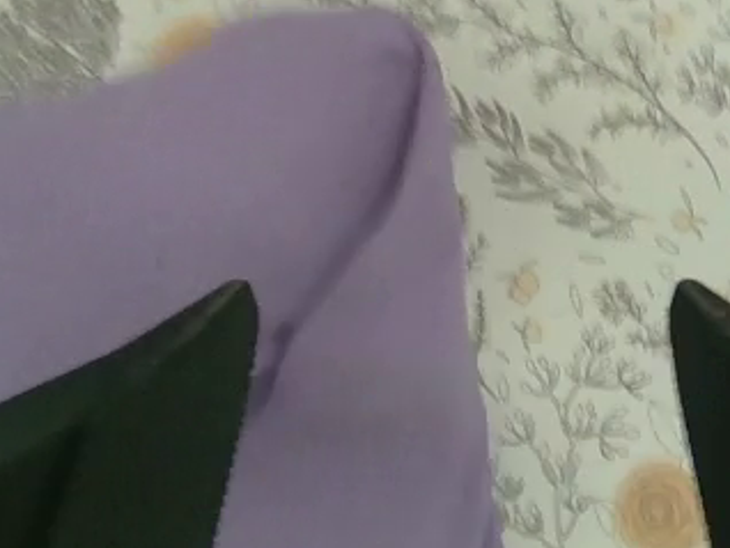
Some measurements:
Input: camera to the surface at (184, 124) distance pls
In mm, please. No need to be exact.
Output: 373 millimetres from the camera.
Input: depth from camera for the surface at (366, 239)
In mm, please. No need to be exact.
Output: Its depth is about 371 millimetres.
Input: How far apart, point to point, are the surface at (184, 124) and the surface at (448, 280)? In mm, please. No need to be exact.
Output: Just about 125 millimetres.
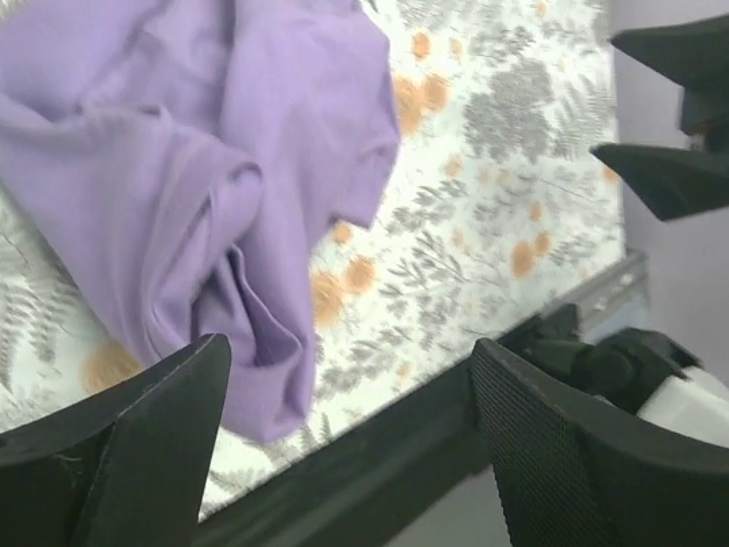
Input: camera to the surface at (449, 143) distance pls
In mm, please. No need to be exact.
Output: 474 millimetres from the camera.
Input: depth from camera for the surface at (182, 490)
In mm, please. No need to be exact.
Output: Its depth is about 110 millimetres.
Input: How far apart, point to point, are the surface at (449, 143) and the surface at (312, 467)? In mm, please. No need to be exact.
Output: Just about 295 millimetres.
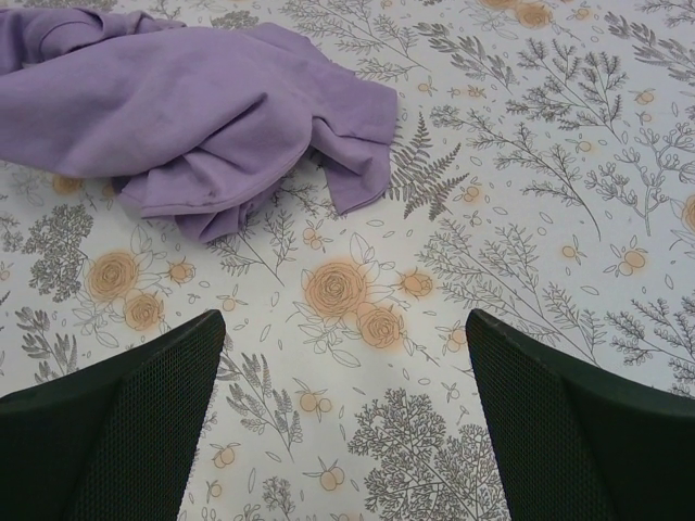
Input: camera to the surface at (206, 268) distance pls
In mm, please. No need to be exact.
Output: 315 millimetres from the camera.
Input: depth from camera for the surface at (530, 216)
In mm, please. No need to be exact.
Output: Its depth is about 304 millimetres.
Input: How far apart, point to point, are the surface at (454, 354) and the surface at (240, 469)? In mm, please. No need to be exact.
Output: Just about 152 millimetres.
